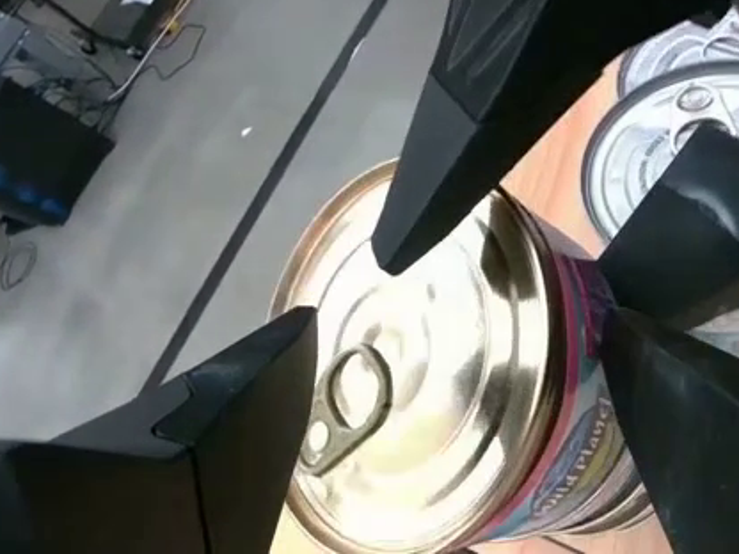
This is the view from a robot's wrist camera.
The separation between the fingertips and the gold lid at column 418, row 471 measures 29 mm.
